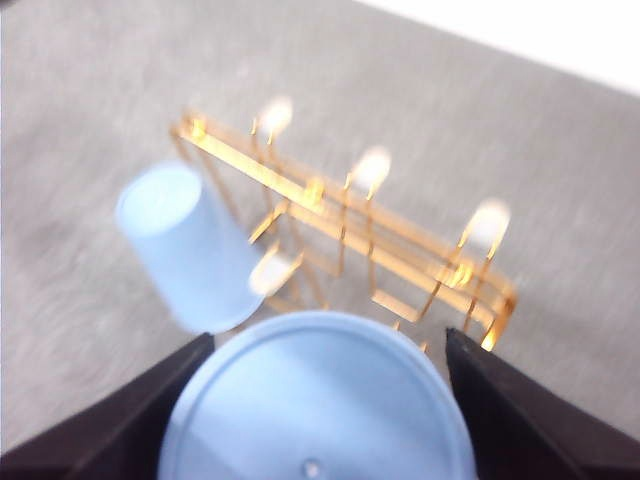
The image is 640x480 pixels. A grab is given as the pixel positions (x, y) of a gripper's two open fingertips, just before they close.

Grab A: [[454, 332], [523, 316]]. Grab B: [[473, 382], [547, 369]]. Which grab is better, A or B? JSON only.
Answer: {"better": "A", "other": "misses"}

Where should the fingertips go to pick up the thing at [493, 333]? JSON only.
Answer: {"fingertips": [[465, 315], [520, 338]]}

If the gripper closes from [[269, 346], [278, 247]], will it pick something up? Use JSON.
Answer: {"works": true}

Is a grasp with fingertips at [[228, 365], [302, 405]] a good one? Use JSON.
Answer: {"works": false, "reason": "misses"}

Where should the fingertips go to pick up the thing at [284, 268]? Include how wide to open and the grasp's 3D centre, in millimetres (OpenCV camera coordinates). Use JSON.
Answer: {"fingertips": [[243, 275], [315, 308]], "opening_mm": 55, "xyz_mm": [-32, 34, 291]}

